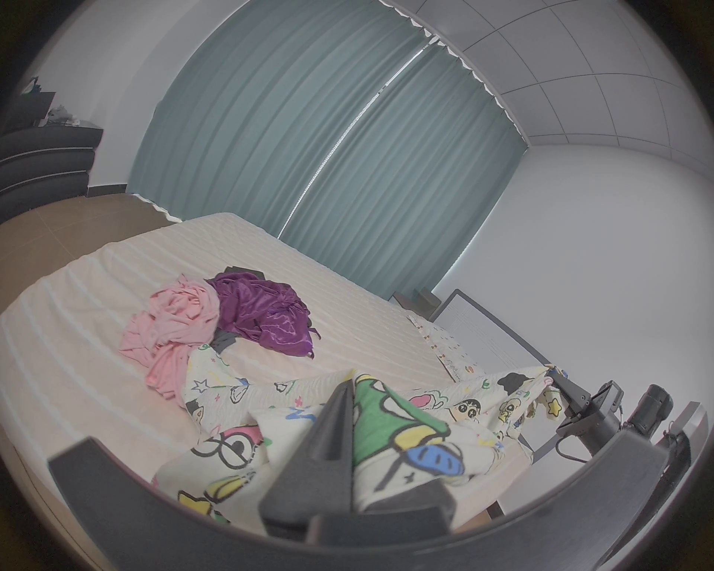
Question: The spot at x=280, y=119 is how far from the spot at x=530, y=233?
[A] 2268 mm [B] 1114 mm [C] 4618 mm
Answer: A

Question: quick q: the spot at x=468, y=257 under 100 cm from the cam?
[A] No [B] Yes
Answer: A

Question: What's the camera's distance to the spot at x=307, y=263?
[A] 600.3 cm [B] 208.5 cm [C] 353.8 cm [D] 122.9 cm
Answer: D

